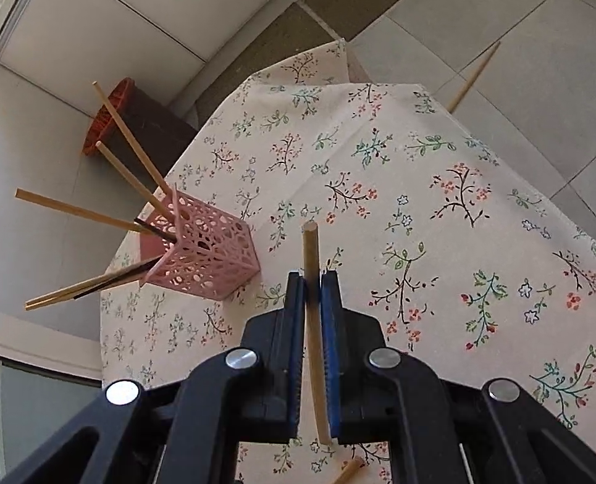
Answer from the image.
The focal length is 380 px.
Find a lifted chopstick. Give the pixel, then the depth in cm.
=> (312, 271), 12.9 cm
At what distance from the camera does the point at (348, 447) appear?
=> Approx. 26.7 cm
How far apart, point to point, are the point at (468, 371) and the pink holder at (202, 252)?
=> Approx. 24.3 cm
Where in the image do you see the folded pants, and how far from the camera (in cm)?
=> Folded pants not visible
